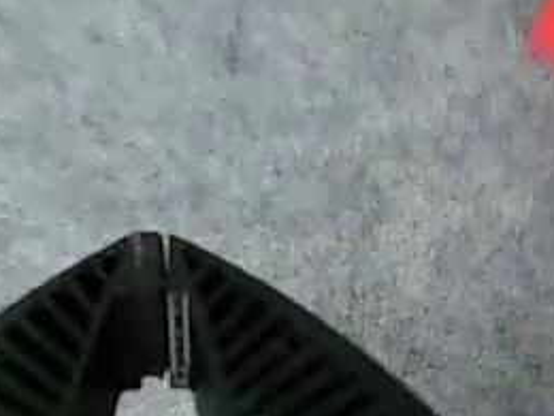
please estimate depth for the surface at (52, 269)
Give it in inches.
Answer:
9.3in.
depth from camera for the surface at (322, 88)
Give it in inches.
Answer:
8.8in.
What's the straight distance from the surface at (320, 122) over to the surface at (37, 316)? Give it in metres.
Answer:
0.125m.
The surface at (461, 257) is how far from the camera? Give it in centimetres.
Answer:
24.3cm.
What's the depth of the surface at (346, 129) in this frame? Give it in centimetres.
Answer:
22.9cm.
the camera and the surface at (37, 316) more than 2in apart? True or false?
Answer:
True.
